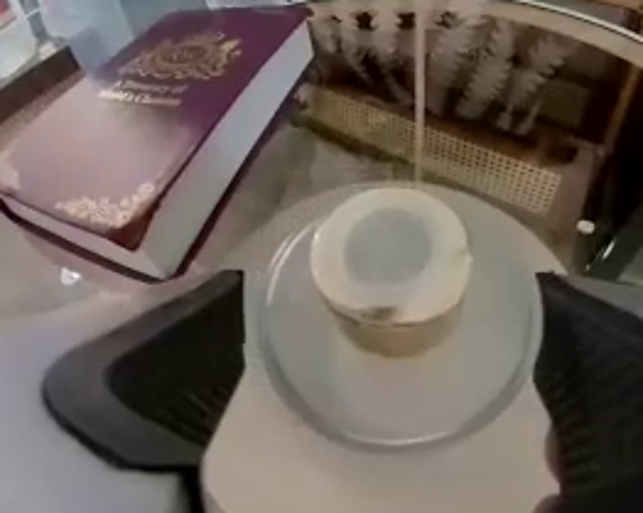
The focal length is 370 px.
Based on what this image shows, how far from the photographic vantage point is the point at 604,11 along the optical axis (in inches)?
10.73

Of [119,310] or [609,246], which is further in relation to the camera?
[609,246]

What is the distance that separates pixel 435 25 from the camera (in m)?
0.369

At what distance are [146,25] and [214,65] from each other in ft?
1.545

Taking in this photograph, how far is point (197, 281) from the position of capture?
0.292 ft

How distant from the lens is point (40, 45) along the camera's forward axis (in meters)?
1.137

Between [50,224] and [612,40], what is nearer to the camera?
[50,224]

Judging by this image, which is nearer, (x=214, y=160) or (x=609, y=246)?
(x=214, y=160)

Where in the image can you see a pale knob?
[396,263]

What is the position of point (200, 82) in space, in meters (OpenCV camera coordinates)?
(-0.079, -0.102, 0.211)

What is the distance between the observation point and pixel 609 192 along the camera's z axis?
462mm

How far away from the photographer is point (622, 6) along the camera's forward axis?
0.255 m

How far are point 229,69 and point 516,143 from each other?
1.546ft

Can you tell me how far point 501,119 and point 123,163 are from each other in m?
0.501

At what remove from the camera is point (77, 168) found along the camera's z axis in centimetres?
18.6

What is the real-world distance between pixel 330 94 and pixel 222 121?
55.2cm

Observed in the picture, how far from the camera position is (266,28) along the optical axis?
238mm

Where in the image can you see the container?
(396,339)

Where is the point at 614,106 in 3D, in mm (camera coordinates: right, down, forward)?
(398, -171, 382)
